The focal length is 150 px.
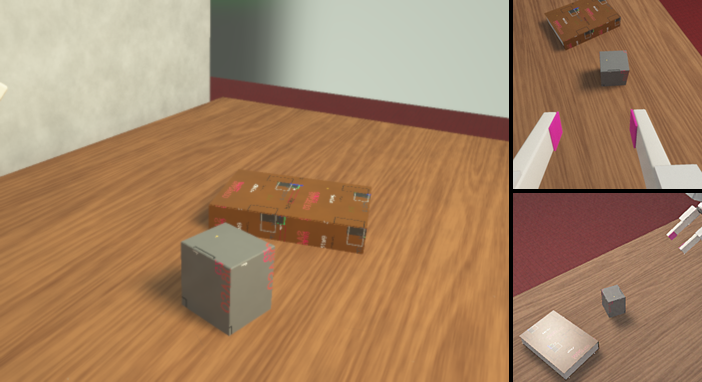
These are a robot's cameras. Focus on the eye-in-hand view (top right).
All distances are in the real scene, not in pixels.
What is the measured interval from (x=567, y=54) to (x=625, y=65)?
0.193m

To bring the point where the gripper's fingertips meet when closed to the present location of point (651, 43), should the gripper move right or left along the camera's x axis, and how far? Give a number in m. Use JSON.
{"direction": "right", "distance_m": 0.145}

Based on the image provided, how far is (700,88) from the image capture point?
0.401m

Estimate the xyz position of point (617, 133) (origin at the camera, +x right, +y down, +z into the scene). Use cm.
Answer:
(2.3, 9.0, 35.1)

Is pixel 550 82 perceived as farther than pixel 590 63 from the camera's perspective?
No

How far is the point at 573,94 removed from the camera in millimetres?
391

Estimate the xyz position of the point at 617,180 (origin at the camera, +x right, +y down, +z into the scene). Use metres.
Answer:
(0.021, 0.177, 0.311)

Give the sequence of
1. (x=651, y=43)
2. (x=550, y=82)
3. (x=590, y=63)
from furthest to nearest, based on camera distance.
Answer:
(x=651, y=43), (x=590, y=63), (x=550, y=82)

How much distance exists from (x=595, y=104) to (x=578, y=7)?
1.041 ft

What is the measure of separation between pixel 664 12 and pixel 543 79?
45.6 centimetres

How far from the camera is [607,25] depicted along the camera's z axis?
18.11 inches

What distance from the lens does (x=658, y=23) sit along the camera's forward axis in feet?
1.637

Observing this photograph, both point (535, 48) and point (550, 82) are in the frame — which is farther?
point (535, 48)

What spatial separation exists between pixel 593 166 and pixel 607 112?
0.123m

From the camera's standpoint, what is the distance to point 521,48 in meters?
0.450

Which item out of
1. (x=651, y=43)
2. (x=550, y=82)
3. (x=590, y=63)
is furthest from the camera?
(x=651, y=43)

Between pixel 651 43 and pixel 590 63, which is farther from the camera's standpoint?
pixel 651 43

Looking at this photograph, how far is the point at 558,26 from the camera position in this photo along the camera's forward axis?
1.449 feet

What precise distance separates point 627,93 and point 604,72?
94mm

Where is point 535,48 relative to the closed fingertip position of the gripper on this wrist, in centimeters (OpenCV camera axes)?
(-20.2, -15.8, 31.8)

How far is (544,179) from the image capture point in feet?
1.022

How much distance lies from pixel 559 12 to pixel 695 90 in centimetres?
45.3

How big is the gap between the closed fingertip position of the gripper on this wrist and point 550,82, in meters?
0.312

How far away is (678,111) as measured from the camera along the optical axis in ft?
1.229

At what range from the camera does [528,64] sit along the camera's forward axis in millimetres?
427

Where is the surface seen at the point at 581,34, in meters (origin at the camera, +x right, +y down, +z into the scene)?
(-0.074, -0.171, 0.431)
